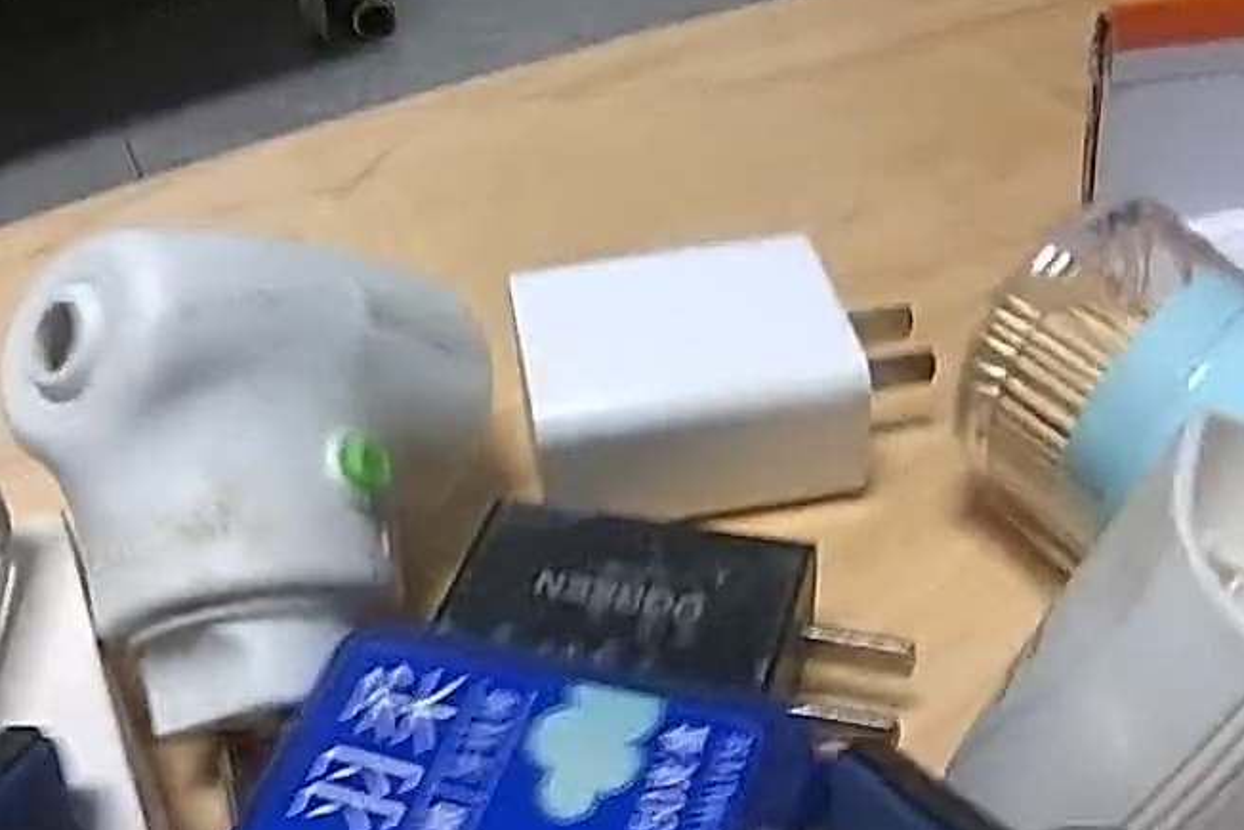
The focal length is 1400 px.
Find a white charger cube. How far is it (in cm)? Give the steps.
Position in the image: (695, 384)
Edge pixels: (526, 405), (868, 358)
Span in the image = sqrt((868 - 526)^2 + (405 - 358)^2) = 345 px
Physical span: about 5.1 cm
Distance = focal length * physical span / span in the image = 1400 * 5.1 / 345 = 20.7 cm
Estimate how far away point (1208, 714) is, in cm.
11.8
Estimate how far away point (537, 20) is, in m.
1.24
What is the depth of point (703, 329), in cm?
20.9
